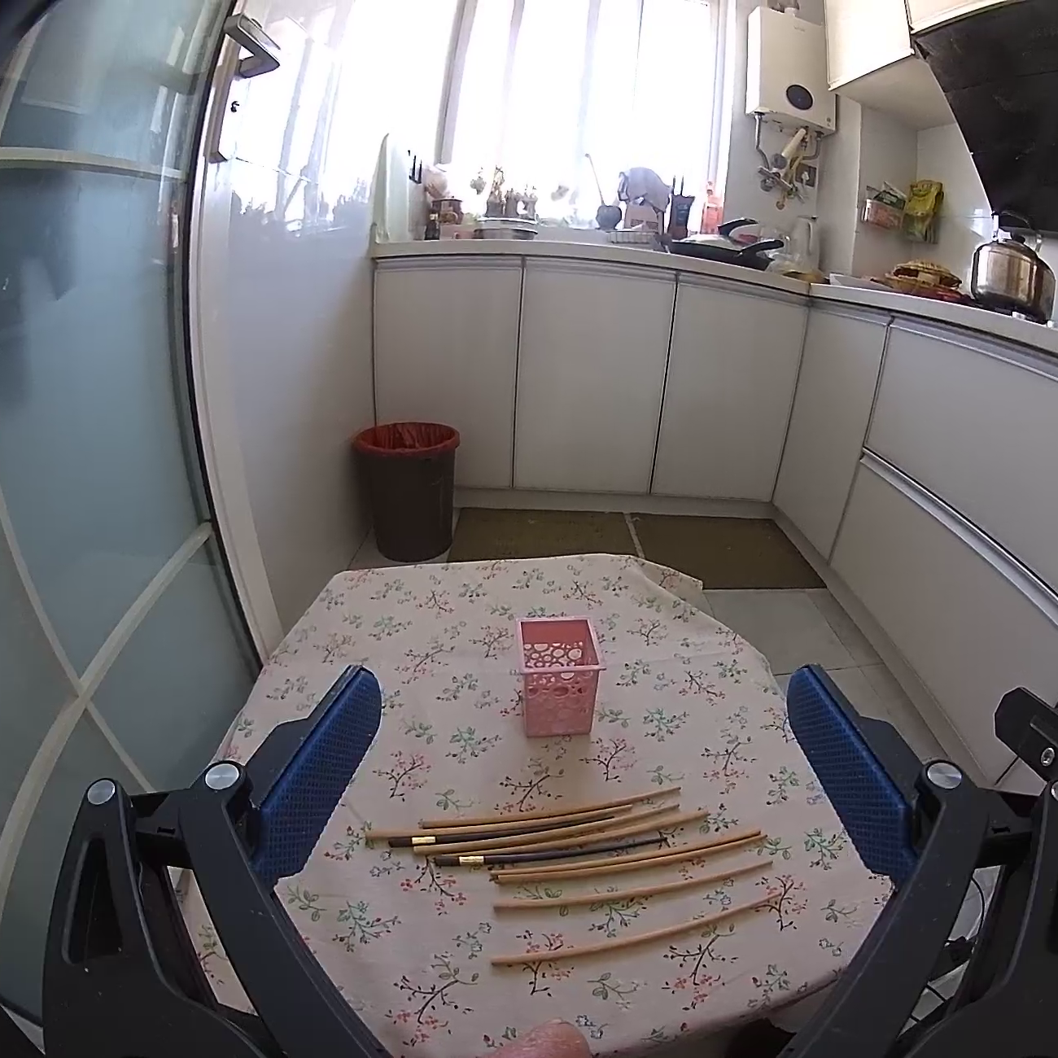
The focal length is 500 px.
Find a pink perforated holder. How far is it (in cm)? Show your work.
Location: (548, 699)
Edges: (523, 678), (599, 674)
Span in pixels = √((599 - 523)² + (678 - 674)²) = 76 px
True span ≈ 6.9 cm
Distance from the camera = focal length · true span / span in pixels = 500 · 6.9 / 76 = 45.4 cm
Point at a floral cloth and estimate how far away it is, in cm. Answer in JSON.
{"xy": [404, 934], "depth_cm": 26.9}
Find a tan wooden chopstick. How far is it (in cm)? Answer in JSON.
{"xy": [544, 813], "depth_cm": 39.2}
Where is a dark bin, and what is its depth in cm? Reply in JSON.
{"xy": [408, 461], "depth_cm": 106.2}
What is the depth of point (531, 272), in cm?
114.9
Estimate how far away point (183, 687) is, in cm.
36.1
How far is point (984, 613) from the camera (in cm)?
65.0
